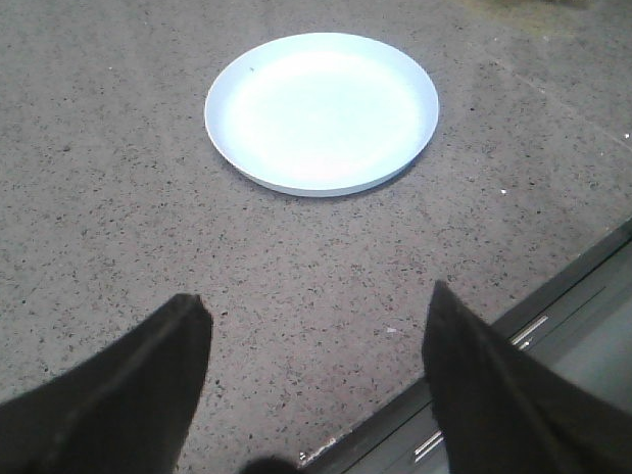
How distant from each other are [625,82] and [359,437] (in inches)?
14.35

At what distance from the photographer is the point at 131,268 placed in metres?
0.331

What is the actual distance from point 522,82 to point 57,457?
444 millimetres

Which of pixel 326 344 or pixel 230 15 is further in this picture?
pixel 230 15

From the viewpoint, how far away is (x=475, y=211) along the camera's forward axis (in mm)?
347

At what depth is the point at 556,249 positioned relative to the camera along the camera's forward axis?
32.8 cm

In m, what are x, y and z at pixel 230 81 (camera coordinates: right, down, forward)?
(-0.072, -0.131, 0.418)

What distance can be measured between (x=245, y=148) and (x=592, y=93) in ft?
0.947

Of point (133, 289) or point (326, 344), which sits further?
point (133, 289)

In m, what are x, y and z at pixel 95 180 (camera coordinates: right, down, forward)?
(-0.165, -0.043, 0.376)

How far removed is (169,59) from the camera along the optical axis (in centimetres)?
46.0

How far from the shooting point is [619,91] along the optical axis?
1.350 ft

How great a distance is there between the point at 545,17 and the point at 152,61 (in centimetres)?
37.4

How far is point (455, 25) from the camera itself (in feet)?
1.558

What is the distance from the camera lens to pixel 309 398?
27.9cm

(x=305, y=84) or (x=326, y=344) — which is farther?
(x=305, y=84)

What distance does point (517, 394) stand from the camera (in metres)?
0.078

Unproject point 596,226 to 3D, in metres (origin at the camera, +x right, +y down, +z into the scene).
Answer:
(0.188, -0.007, 0.337)

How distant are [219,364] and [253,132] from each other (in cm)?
18.8

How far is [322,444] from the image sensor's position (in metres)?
0.266

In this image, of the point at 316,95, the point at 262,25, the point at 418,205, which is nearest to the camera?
the point at 418,205

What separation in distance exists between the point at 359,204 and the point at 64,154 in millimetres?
235

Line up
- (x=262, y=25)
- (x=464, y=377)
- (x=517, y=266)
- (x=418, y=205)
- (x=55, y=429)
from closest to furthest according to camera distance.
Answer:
(x=55, y=429) → (x=464, y=377) → (x=517, y=266) → (x=418, y=205) → (x=262, y=25)
